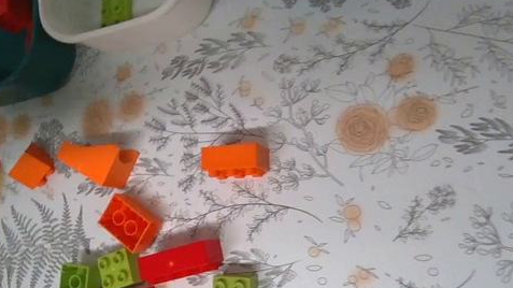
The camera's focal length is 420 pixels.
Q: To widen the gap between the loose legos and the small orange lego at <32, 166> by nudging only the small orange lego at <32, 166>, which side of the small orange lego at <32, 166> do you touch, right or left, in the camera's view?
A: Right
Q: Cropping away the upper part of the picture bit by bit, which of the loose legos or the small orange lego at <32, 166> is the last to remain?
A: The loose legos
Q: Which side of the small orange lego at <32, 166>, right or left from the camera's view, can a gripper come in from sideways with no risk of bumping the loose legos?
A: Left
